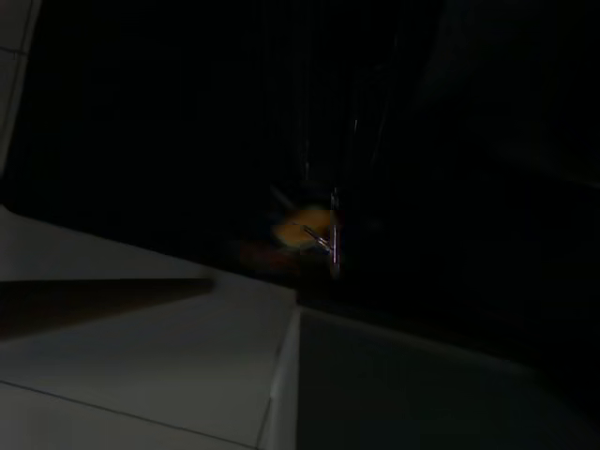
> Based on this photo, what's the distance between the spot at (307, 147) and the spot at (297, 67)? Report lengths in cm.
1.6
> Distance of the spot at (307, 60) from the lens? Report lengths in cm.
6.3
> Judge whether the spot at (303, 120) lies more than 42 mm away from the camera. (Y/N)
Y
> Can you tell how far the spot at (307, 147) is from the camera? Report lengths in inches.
3.0
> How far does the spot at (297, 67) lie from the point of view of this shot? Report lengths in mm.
65
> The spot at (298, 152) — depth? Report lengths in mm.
77
